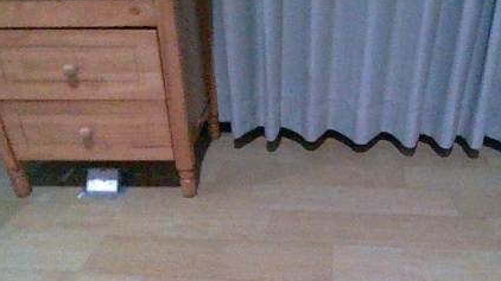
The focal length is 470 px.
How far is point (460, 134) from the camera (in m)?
1.379
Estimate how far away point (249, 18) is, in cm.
120.1
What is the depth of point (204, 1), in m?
1.160
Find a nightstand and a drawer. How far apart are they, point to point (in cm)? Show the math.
Nightstand: pixel (90, 61), depth ≈ 95.4 cm
Drawer: pixel (32, 63), depth ≈ 95.8 cm
Gap in the image plane ≈ 12.2 cm
Depth gap = 95.8 - 95.4 = 0.4 cm
Straight-line distance = √(gap in the image plane² + depth gap²) = √(12.2² + 0.4²) = 12.2 cm
